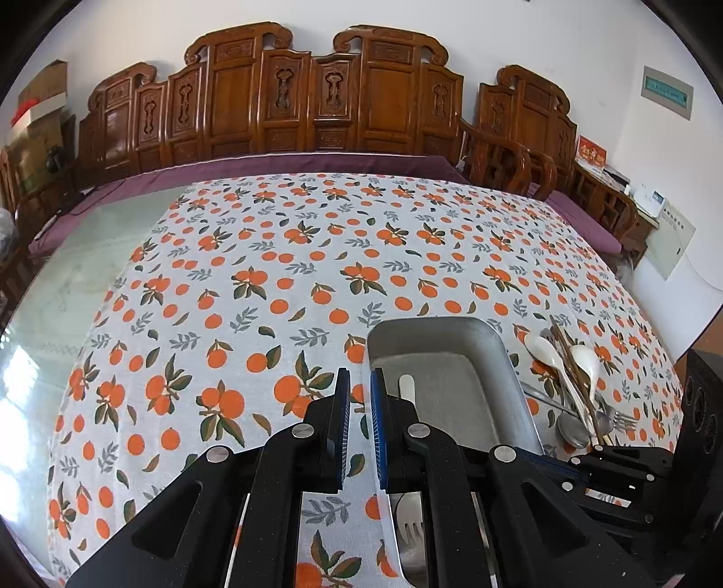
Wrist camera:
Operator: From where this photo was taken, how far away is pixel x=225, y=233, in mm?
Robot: ~394 millimeters
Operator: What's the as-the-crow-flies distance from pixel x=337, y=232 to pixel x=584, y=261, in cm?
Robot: ~53.7 centimeters
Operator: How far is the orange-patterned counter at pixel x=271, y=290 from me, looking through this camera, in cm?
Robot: ~31.8 centimeters
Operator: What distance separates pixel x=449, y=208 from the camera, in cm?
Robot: ~52.2 centimeters
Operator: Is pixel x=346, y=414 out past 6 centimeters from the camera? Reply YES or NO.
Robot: YES
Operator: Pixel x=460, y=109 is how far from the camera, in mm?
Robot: ~1017 millimeters
